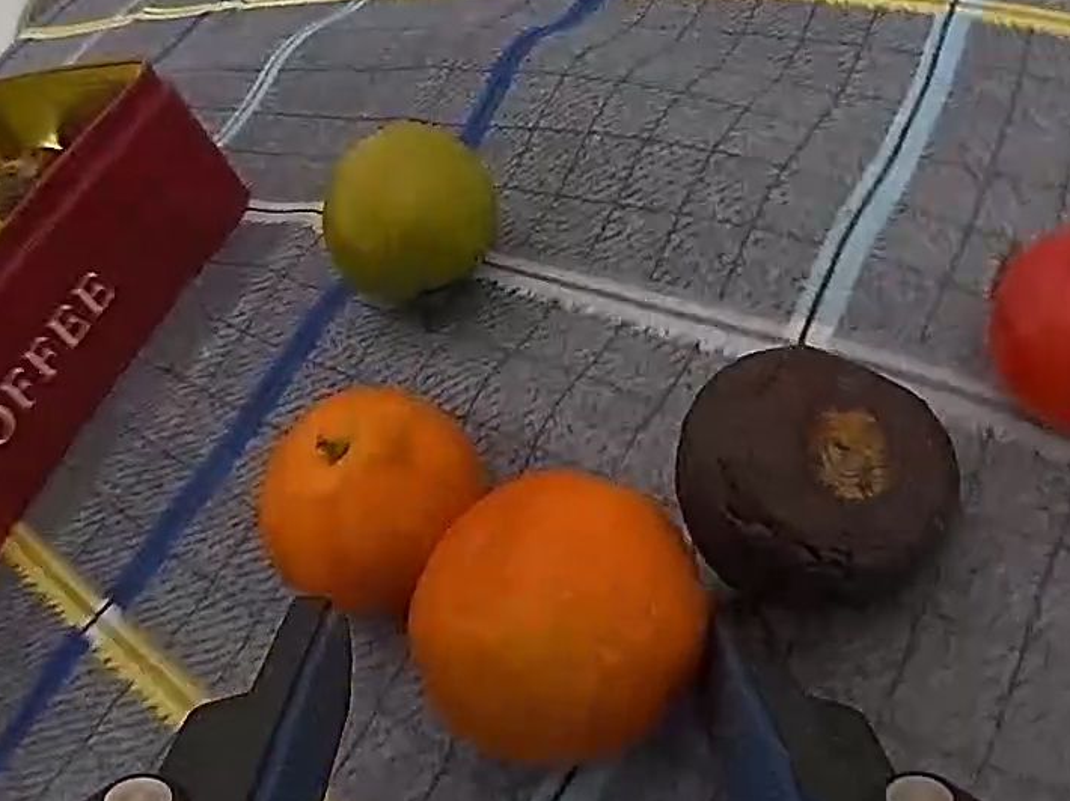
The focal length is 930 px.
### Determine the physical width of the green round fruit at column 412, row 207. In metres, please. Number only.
0.035

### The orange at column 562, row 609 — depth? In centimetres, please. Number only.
10.2

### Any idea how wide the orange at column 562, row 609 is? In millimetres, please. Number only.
35

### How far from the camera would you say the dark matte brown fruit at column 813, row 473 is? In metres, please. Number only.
0.112

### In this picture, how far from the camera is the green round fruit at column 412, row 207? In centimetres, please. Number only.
17.3

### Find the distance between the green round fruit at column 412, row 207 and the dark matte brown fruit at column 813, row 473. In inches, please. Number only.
3.7

